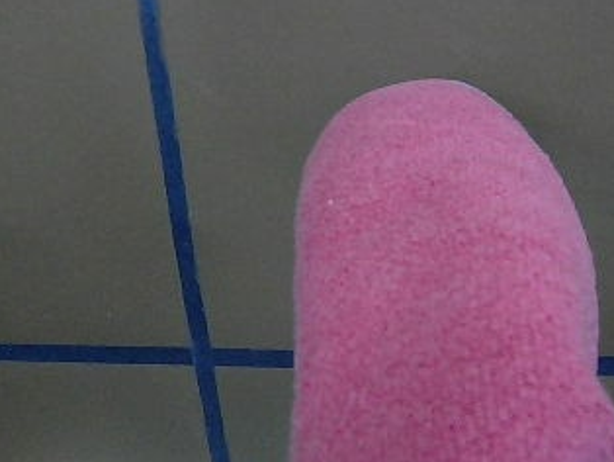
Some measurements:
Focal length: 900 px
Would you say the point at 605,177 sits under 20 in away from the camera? Yep.
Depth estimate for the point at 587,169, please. Approx. 14.2 in.
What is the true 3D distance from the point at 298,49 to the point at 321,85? Approx. 0.7 in.
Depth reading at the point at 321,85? Approx. 14.9 in.
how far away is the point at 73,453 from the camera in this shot Approx. 19.4 in.
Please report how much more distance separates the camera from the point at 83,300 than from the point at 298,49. Approx. 3.1 in.
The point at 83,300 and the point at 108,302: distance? Approx. 0.5 in.
